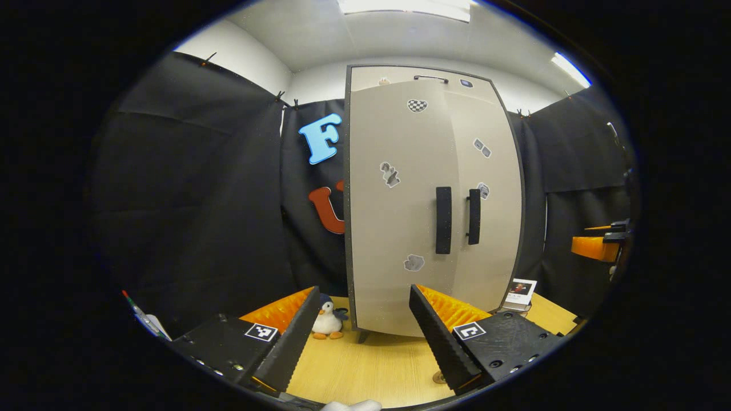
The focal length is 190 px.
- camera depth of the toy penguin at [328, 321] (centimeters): 60.0
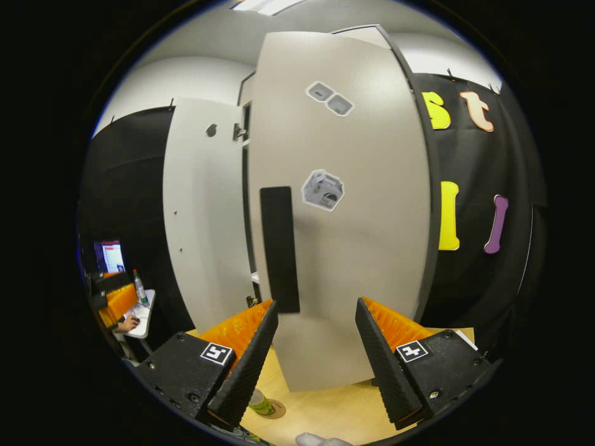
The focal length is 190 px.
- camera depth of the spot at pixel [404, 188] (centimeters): 22.6
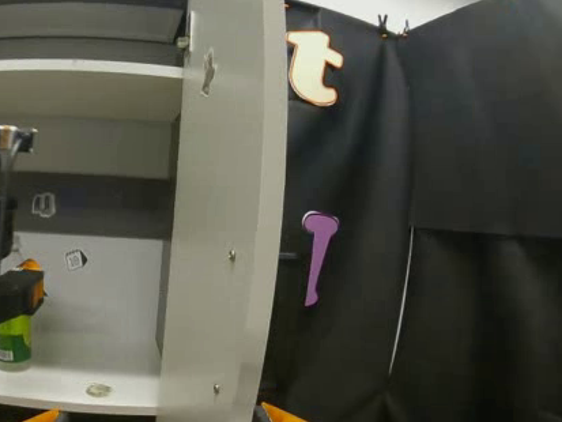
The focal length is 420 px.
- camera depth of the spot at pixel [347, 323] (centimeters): 110.9
